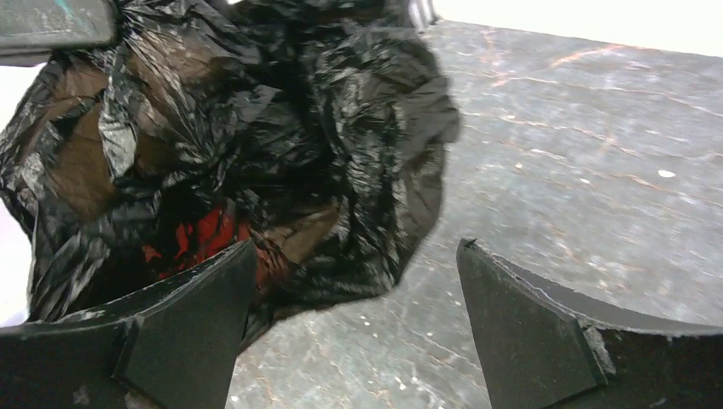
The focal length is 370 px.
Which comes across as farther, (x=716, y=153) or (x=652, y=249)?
(x=716, y=153)

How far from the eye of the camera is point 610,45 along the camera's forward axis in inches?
16.47

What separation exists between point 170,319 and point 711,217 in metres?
0.334

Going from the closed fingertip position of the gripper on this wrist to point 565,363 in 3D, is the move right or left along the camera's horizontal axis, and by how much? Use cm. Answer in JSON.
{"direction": "right", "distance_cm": 4.2}

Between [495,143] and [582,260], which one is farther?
[495,143]

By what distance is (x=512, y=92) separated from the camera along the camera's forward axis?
0.435m

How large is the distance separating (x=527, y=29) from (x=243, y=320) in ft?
1.816

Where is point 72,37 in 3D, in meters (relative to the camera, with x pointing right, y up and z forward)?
(-0.092, 0.054, 0.117)

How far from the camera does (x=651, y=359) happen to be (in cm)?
5.1

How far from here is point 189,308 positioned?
0.092 m

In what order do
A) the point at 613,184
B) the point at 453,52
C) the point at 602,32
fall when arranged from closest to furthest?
the point at 613,184 < the point at 602,32 < the point at 453,52

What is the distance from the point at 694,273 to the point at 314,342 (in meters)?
0.279

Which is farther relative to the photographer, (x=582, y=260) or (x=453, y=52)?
(x=453, y=52)

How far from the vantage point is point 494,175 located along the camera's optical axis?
361mm

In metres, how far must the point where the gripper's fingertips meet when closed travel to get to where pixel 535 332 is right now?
0.078

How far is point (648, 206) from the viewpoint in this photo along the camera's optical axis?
0.908ft

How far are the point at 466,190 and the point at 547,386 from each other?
29.6 centimetres

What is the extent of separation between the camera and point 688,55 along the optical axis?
359 millimetres

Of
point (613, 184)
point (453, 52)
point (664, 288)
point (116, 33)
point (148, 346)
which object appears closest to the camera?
point (148, 346)

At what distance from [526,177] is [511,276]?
0.885 ft

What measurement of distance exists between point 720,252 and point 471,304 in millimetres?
220

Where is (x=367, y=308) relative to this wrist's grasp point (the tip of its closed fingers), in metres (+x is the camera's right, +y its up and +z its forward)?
(0.009, -0.072, 0.171)

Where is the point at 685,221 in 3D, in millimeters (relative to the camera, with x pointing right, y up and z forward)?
(231, -11, 259)

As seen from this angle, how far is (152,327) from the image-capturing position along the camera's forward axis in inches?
2.97

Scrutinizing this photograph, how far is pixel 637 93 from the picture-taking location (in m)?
0.355

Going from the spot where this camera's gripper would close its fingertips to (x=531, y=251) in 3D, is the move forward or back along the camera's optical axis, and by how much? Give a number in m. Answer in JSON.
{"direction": "forward", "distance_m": 0.143}

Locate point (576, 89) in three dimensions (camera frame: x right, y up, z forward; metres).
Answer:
(0.233, 0.124, 0.392)
